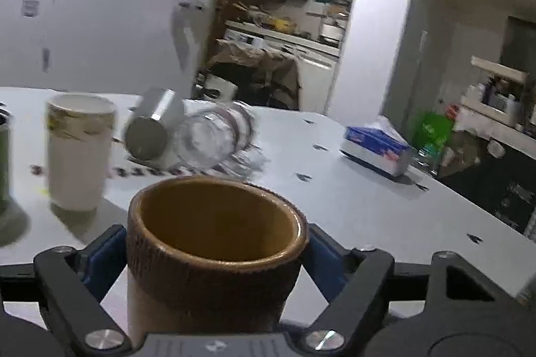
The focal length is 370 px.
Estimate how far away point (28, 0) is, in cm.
108.2
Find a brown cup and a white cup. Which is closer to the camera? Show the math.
Brown cup: at (211, 269), depth ≈ 10.0 cm
White cup: at (80, 121), depth ≈ 29.0 cm
Depths: 10.0 < 29.0
Closer: brown cup
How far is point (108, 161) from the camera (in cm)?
33.3
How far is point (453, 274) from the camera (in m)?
0.080
